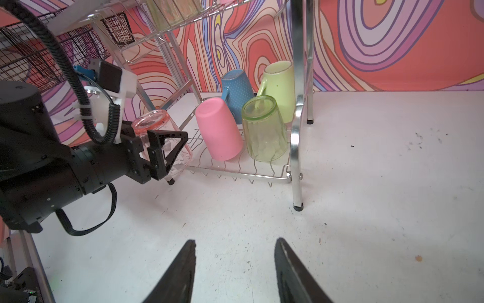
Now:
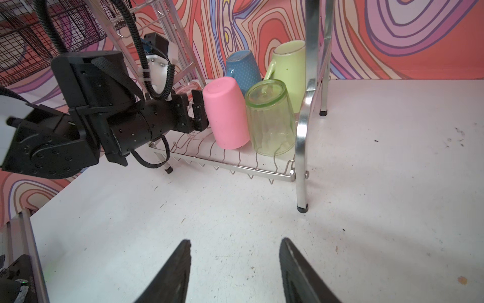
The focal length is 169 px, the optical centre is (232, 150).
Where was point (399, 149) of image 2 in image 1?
[371, 152]
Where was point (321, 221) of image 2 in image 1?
[306, 218]
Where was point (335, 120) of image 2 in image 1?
[320, 128]
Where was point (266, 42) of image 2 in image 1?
[255, 59]
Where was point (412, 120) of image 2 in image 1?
[381, 127]
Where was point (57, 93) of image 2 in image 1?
[58, 110]
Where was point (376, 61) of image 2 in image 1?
[352, 76]
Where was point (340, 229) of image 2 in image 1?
[323, 223]
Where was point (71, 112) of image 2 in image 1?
moved
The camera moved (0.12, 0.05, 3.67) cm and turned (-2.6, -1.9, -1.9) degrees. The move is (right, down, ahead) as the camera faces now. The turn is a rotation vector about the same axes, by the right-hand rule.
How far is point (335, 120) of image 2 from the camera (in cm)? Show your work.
Same point in image 1: (320, 128)
Lens distortion: small
With the camera's turn undone = (320, 128) rotated by (2.6, 1.9, 1.9) degrees = (329, 123)
Parallax in x = 329 - 335 = -6 px, too small to triangulate
Depth by eye ≈ 36.6 cm
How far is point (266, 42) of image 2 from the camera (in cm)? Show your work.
Same point in image 1: (255, 59)
Lens distortion: small, but non-square pixels can throw off triangulation
Depth by eye ≈ 54.6 cm
